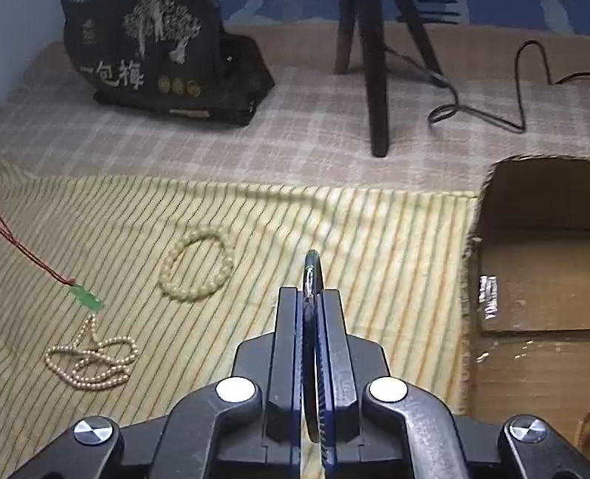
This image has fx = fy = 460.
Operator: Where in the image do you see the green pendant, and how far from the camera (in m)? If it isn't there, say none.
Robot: (86,299), 0.333 m
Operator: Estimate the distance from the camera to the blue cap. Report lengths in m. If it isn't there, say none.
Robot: none
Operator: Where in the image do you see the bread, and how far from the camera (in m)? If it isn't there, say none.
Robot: none
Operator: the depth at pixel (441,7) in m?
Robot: Approximately 0.528 m.
